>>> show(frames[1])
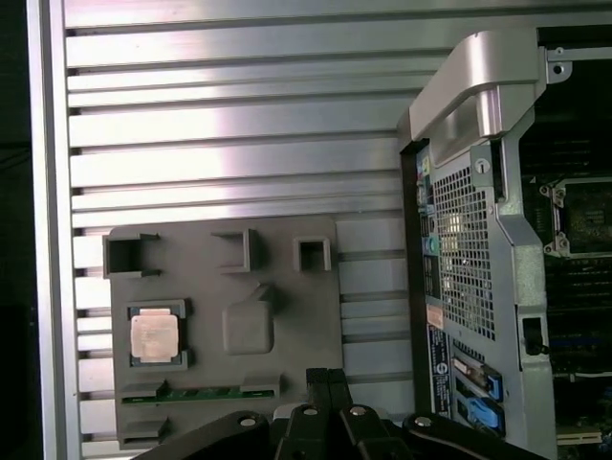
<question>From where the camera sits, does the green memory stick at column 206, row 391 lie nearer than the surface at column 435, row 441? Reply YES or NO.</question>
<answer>NO.</answer>
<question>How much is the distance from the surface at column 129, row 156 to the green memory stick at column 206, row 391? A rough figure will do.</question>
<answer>24 cm.</answer>
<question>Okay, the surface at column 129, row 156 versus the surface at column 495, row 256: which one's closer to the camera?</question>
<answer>The surface at column 495, row 256.</answer>
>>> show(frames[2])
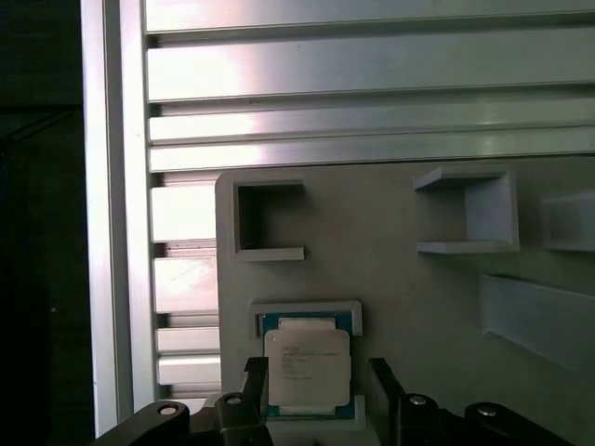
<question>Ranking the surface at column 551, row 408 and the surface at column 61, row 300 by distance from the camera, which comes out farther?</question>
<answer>The surface at column 61, row 300.</answer>
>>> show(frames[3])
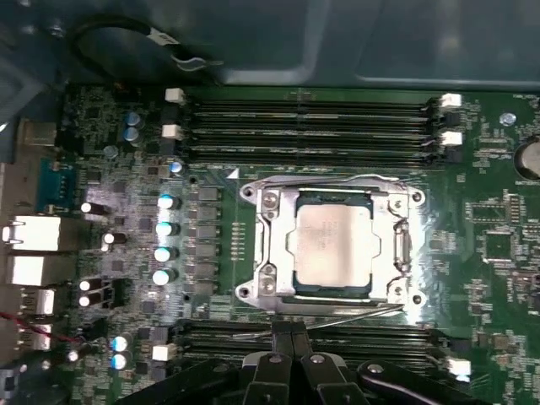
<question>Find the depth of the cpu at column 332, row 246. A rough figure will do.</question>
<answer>18 cm.</answer>
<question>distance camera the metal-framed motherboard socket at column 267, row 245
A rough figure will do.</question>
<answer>18 cm.</answer>
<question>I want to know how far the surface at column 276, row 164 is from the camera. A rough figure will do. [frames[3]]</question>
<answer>19 cm.</answer>
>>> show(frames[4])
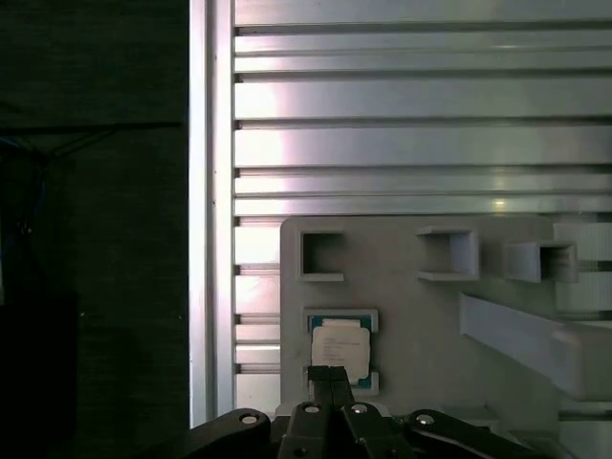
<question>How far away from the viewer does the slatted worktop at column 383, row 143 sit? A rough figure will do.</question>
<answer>31 cm.</answer>
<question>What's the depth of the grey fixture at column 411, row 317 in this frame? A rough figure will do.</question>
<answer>30 cm.</answer>
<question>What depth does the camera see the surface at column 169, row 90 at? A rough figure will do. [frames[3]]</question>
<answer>18 cm.</answer>
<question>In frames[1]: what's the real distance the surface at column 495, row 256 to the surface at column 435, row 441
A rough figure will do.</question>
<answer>15 cm.</answer>
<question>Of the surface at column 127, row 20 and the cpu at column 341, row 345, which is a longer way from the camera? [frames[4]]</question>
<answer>The surface at column 127, row 20.</answer>
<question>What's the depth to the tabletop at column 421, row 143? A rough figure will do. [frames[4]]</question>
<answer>31 cm.</answer>
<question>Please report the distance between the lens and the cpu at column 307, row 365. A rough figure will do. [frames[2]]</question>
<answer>18 cm.</answer>
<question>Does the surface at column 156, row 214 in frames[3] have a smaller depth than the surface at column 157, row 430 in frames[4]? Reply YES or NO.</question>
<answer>YES.</answer>
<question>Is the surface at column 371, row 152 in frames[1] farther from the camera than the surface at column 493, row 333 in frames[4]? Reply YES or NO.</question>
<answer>YES.</answer>
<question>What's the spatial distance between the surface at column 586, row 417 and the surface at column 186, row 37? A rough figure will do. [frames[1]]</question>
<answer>53 cm.</answer>
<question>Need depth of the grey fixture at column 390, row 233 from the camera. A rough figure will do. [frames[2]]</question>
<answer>20 cm.</answer>
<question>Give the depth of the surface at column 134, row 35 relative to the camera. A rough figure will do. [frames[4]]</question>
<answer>118 cm.</answer>
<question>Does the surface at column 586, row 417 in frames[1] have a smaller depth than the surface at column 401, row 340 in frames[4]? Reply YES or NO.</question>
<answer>NO.</answer>
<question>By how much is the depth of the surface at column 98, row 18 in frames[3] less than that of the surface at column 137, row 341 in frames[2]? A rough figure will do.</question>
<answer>7 cm.</answer>
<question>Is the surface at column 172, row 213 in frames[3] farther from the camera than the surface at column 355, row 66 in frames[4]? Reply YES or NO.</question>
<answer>NO.</answer>
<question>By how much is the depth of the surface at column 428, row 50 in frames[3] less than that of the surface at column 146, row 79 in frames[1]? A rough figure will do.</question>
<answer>22 cm.</answer>
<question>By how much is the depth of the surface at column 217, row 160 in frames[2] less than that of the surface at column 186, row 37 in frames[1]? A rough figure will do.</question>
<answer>17 cm.</answer>
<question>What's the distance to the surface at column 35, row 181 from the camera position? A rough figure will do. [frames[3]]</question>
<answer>18 cm.</answer>
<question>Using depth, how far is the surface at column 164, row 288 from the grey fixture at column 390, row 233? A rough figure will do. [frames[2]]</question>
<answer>13 cm.</answer>
